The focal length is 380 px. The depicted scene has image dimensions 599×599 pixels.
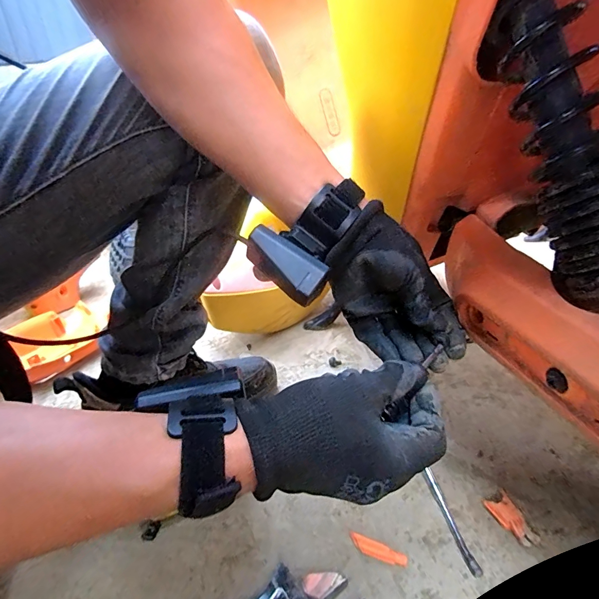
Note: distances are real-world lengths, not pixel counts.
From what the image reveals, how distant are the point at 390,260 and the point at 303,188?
8.6cm

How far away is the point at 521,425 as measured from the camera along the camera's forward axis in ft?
1.484

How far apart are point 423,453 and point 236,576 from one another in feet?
0.713

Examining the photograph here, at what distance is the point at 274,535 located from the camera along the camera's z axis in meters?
0.358

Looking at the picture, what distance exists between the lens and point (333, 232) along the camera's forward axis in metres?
0.286

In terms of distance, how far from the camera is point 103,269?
1.055 metres

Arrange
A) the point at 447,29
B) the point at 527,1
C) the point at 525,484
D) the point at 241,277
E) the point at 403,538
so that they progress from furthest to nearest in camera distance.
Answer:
1. the point at 241,277
2. the point at 525,484
3. the point at 403,538
4. the point at 447,29
5. the point at 527,1

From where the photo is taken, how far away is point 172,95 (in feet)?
0.841

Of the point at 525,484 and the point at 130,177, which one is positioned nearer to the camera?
the point at 130,177

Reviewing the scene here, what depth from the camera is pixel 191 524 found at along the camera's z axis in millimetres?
377

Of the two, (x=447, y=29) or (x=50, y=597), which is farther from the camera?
(x=50, y=597)

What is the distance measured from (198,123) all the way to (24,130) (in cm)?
14.4

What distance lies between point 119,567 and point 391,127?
0.466 meters

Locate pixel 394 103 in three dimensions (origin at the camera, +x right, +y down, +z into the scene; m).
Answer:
(0.080, -0.164, 0.315)

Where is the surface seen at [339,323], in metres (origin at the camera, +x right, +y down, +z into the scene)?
(0.075, 0.046, 0.706)

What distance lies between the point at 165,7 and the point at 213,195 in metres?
0.154

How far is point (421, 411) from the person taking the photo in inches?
10.38

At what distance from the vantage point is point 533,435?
0.436 meters

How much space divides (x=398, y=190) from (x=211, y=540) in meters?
0.379

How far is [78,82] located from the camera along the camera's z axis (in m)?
0.300

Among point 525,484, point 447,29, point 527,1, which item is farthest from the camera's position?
point 525,484

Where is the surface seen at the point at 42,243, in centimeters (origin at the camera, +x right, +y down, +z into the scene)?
(-21.3, -4.7, 31.2)
